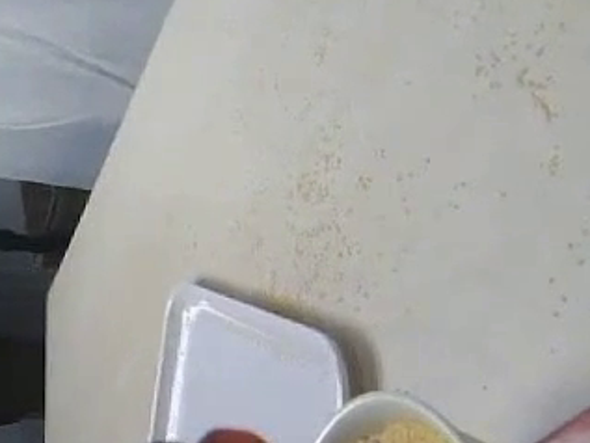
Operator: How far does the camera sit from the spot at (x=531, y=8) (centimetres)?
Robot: Depth: 33.0 centimetres.
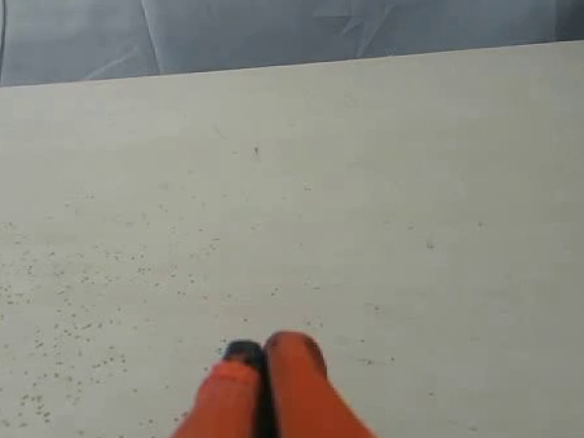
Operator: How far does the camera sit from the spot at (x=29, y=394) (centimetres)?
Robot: Depth: 33.8 centimetres.
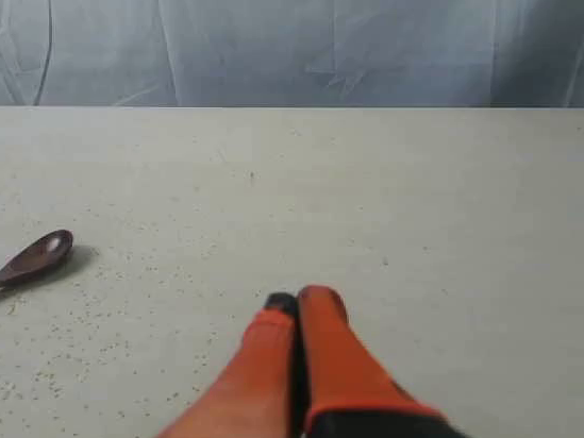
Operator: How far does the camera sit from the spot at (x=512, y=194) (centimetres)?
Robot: Depth: 48.9 centimetres.
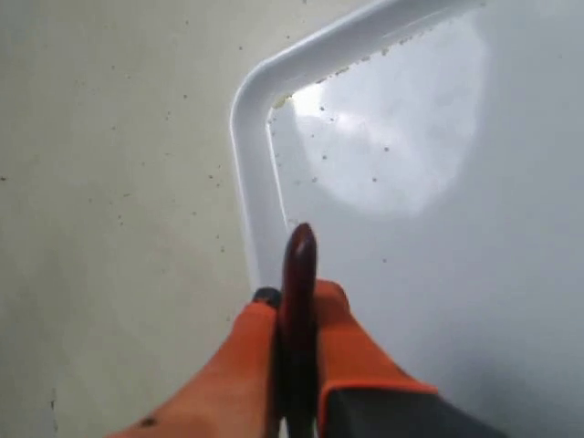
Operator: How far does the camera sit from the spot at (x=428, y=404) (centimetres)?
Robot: Depth: 6.8 centimetres.
